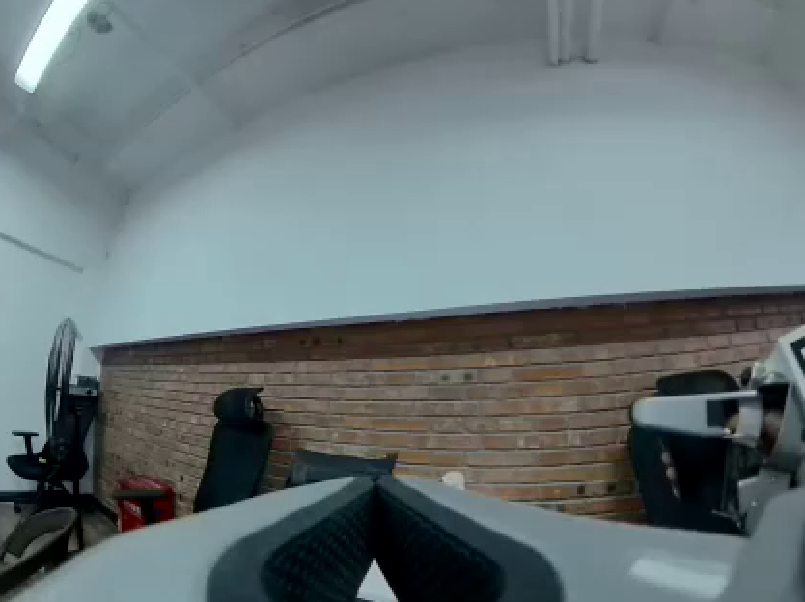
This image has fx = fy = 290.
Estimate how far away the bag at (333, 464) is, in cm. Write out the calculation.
True size ≈ 30.6 cm
Endpoints: (290, 469), (396, 457)
Size in pixels = √((396 − 290)² + (469 − 457)²) = 107 px
Depth = focal length × true size / size in pixels = 290 × 30.6 / 107 = 82.9 cm
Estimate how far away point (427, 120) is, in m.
1.131
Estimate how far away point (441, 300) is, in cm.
96.4
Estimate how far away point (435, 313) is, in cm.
101.1
